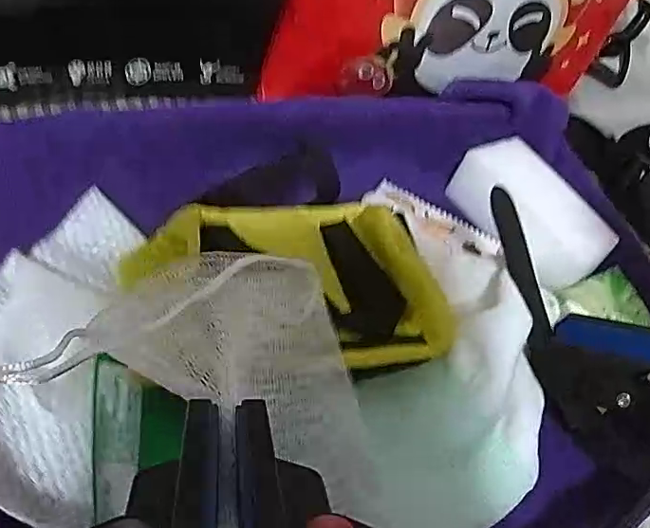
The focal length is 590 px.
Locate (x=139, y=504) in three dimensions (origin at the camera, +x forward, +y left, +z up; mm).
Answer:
(85, 29, -39)

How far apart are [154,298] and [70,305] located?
0.036 meters

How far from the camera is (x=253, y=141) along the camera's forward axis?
9.13 inches

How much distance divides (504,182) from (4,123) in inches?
8.50

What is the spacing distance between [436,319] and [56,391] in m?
0.116

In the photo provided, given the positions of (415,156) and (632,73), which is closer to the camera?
(415,156)

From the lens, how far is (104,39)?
0.727ft

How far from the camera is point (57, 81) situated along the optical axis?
8.93 inches

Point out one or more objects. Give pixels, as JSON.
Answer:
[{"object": "white mesh pouch", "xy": [232, 332]}]

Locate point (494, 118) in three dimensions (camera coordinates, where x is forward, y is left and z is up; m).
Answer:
(0.303, -0.095, 0.079)

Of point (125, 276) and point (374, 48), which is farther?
point (374, 48)

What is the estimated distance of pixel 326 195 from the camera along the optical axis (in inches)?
8.56

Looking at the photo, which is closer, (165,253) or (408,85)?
(165,253)

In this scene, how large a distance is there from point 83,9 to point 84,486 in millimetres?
181

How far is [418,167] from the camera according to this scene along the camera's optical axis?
11.29 inches

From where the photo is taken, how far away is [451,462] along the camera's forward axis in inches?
6.59

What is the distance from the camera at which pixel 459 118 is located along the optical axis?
0.290 meters

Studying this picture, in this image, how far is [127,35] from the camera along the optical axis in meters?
0.226
